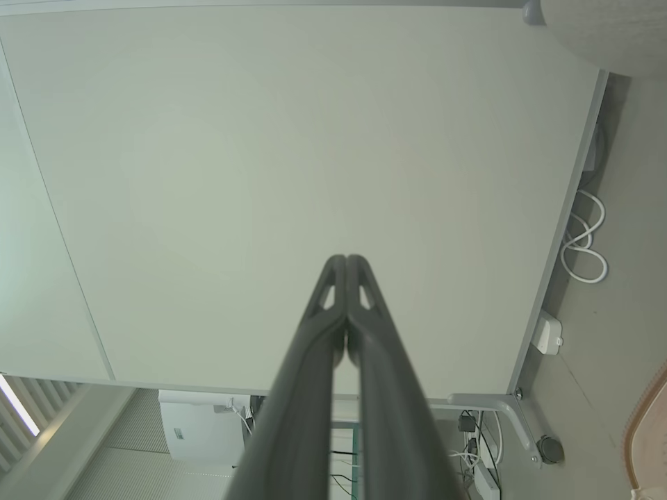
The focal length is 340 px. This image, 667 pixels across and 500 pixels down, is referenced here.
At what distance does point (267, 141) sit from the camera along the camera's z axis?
0.697m

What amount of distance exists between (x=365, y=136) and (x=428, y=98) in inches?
5.42

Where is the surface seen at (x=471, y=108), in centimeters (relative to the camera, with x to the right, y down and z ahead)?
(26.4, -27.2, 63.9)

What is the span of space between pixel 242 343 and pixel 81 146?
0.594m

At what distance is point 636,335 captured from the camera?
0.593 metres

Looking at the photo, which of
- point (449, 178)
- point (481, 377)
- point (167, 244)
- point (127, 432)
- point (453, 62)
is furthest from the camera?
point (127, 432)

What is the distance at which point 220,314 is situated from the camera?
2.975ft

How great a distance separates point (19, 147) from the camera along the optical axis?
0.735 metres

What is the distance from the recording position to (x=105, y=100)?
678 mm

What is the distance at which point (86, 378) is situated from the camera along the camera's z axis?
104.1 cm

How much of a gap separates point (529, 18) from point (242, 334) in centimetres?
94.0

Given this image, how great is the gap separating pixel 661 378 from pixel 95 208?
3.443 ft

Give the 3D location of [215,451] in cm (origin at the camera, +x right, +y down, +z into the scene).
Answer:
(-43.4, 74.0, 126.3)

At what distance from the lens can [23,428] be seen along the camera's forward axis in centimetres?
266.9

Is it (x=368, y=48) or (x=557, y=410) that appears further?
(x=557, y=410)

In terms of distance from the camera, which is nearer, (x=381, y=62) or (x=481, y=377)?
(x=381, y=62)

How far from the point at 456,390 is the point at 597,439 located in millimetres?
359

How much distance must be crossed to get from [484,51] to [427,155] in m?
0.209

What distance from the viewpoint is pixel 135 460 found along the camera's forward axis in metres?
2.640

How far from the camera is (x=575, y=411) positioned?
76.4 cm

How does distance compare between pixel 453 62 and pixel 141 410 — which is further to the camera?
pixel 141 410

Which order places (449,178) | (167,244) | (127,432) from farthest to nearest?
(127,432), (167,244), (449,178)

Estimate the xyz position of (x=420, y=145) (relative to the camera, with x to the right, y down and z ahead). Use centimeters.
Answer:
(17.4, -21.1, 67.7)
